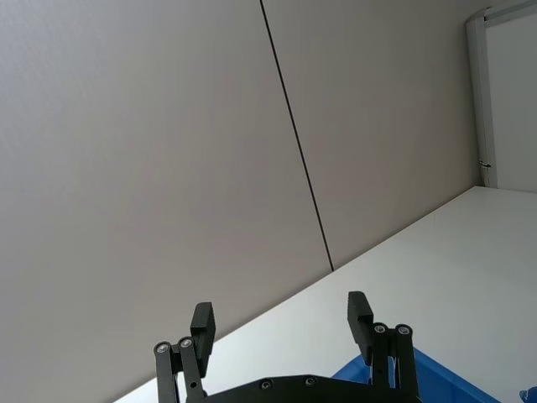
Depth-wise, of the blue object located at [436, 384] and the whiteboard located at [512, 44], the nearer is the blue object.
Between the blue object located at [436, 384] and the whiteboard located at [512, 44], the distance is 61.1 cm.
